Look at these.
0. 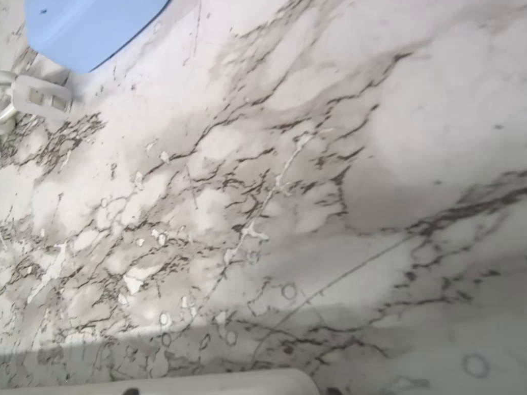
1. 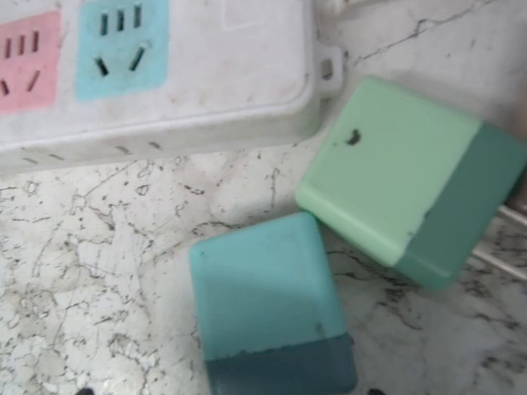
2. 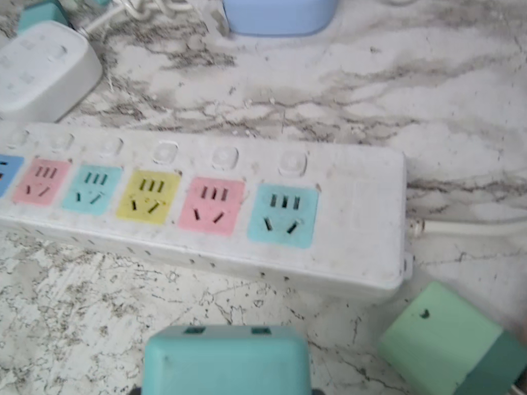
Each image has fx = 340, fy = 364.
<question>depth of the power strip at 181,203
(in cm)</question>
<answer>20.6</answer>
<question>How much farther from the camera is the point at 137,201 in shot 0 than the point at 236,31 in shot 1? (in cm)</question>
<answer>6.0</answer>
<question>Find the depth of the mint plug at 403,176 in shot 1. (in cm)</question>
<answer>9.5</answer>
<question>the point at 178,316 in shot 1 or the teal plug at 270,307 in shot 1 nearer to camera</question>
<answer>teal plug at 270,307 in shot 1</answer>
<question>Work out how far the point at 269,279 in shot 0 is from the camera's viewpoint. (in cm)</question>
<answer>12.5</answer>
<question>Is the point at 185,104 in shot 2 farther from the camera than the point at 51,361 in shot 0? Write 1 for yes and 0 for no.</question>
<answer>1</answer>
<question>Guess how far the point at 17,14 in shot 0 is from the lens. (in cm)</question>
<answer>28.3</answer>
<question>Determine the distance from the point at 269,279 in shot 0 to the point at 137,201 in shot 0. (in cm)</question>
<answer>8.3</answer>
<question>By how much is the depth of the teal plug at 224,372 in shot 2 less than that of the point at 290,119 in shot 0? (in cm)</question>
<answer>5.7</answer>
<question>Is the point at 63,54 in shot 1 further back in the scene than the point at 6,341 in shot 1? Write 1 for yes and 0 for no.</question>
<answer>0</answer>
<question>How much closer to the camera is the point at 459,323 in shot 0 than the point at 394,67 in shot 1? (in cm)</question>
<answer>3.4</answer>
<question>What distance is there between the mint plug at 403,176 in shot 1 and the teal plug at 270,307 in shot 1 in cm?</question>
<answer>4.9</answer>
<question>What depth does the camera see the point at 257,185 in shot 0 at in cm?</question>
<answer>13.5</answer>
